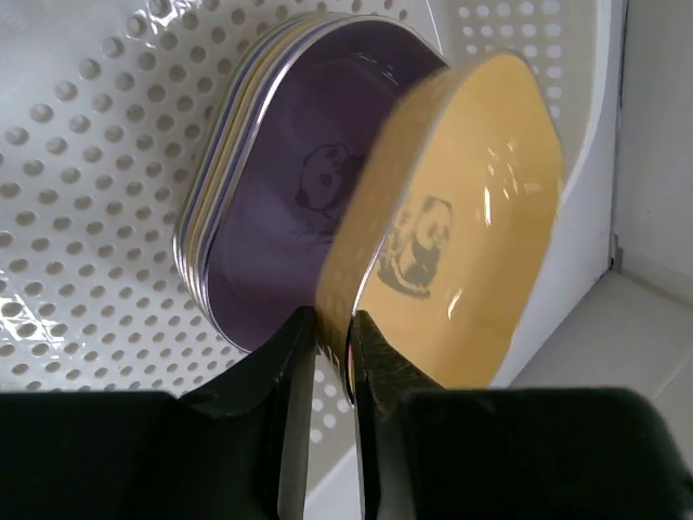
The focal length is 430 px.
What distance is the yellow rounded-square plastic plate @ (466, 217) from the camera at? Tell me briefly.

Estimated at 8.2 in.

Which would the camera see as farther away: the point at (595, 147) or the point at (391, 271)? Answer in a sentence.

The point at (595, 147), it's more distant.

Point to a lavender plate, then give the depth in inches.

(283, 217), 7.8 in

Where in the image can you see the white perforated plastic bin?

(87, 130)

